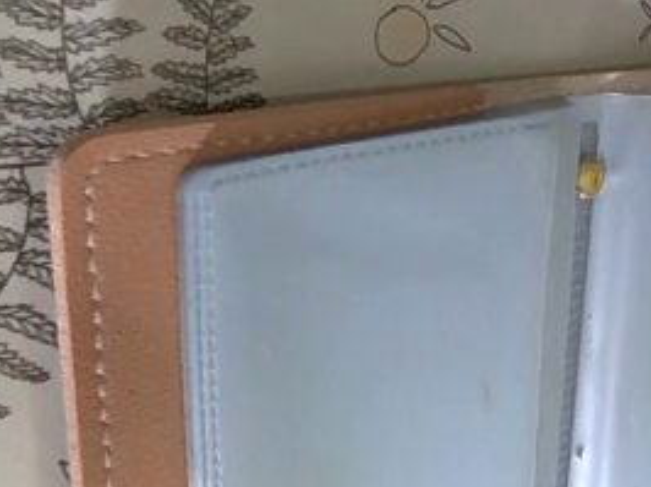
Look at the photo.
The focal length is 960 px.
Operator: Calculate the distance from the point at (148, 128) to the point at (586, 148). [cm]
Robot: 6.7
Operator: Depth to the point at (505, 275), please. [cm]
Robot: 13.1
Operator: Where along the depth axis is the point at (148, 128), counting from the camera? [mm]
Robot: 102
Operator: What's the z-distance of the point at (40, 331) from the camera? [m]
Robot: 0.109
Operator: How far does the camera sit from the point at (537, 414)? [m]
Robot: 0.142
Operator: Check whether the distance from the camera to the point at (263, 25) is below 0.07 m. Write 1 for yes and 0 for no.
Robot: 0
